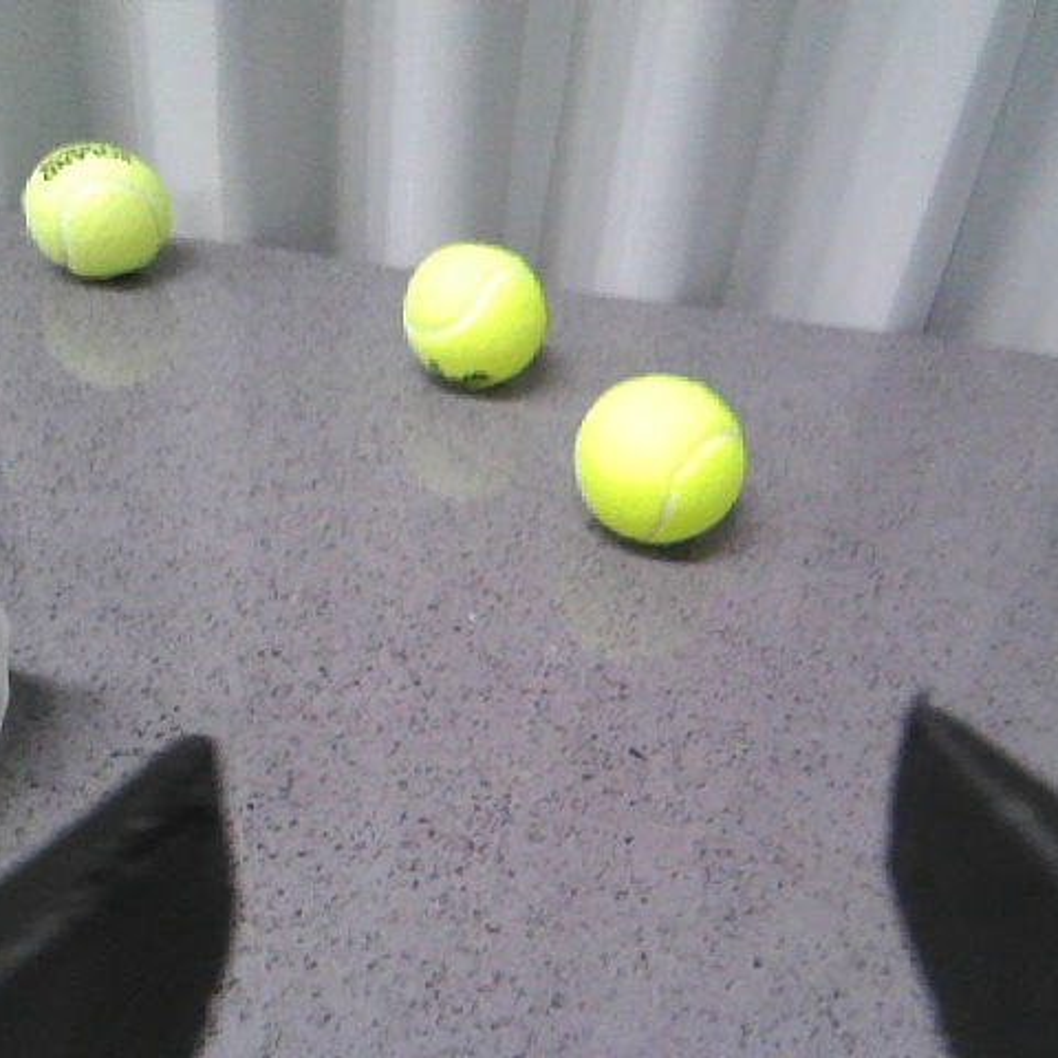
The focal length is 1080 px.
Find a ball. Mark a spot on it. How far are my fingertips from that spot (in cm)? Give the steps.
Where the fingertips would meet: at (567, 801), depth ≈ 11.7 cm
Ball: at (662, 450), depth ≈ 39.8 cm
Forward = object depth - fingertip depth = 39.8 - 11.7 = 28.1 cm
Right of the fingertips ≈ 4.2 cm
Down from the fingertips ≈ -5.1 cm
Distance = √(forward² + right² + down²) = √(28.1² + 4.2² + (-5.1)²) = 28.9 cm
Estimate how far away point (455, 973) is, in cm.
27.1
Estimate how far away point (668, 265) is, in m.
0.637
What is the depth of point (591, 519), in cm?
44.1
